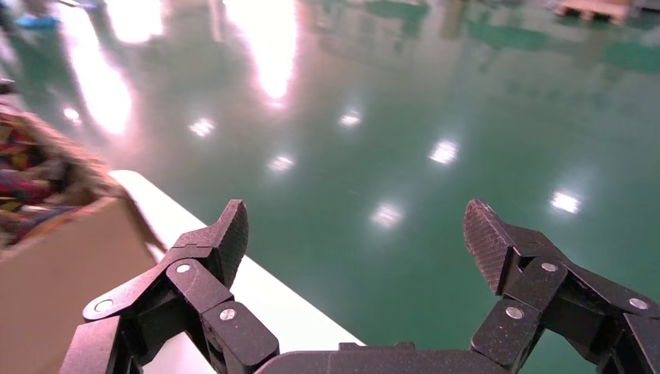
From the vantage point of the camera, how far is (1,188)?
1.193 feet

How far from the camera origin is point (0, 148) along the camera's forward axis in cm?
42.4

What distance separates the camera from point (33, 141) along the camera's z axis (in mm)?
453

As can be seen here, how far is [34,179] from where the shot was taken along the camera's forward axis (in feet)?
1.322
